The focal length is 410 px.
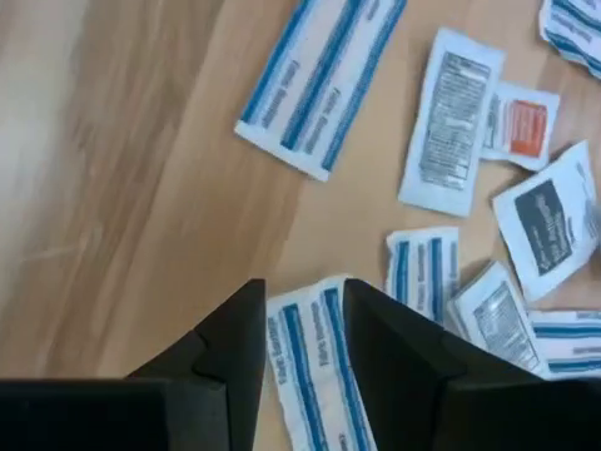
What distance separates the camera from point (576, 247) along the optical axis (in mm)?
186

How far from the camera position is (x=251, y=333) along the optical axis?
0.076 m

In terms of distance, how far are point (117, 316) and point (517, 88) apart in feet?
0.565

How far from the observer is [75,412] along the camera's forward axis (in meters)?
0.034

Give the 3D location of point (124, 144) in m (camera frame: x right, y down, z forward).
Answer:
(-0.050, -0.023, 0.113)

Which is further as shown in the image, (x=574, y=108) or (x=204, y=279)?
(x=574, y=108)

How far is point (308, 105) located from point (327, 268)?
5.5cm

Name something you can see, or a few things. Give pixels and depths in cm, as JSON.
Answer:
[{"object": "bandage strip", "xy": [308, 363], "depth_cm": 14.0}]

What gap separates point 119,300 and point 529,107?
172 millimetres

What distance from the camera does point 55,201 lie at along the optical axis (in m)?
0.106

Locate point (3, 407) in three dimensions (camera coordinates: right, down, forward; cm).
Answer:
(-2.6, 1.6, 3.3)

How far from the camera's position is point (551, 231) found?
17.9cm

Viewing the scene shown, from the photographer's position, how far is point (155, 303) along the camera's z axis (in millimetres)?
119

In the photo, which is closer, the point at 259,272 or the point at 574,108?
the point at 259,272

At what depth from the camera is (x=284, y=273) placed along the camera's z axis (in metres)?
0.134

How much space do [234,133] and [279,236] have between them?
36 millimetres

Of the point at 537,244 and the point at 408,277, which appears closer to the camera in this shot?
the point at 408,277

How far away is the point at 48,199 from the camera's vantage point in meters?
0.106
